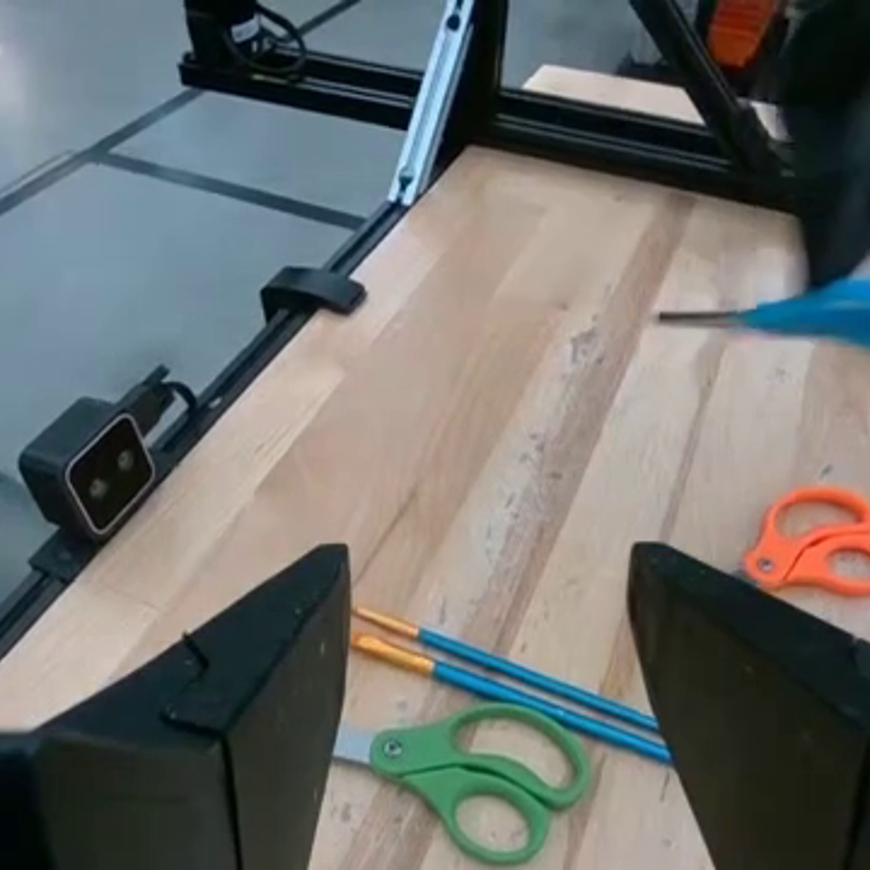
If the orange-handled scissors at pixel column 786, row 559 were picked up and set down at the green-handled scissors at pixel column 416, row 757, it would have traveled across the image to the left.
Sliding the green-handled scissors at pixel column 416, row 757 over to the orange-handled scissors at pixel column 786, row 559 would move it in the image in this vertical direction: up.
